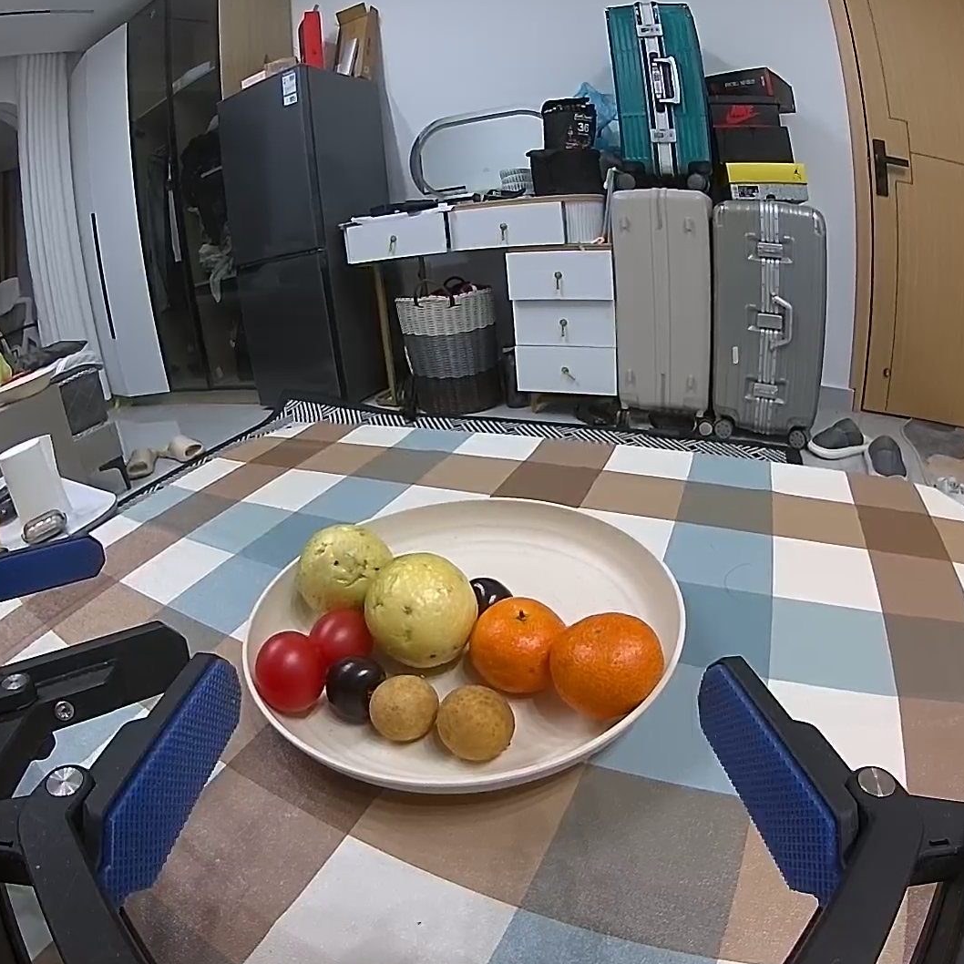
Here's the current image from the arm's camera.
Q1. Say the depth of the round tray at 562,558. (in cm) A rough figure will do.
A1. roughly 32 centimetres

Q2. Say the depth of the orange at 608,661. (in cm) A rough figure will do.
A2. roughly 19 centimetres

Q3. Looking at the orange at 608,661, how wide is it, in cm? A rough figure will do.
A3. roughly 4 centimetres

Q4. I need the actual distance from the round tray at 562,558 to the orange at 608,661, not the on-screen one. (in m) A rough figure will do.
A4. roughly 0.12 metres

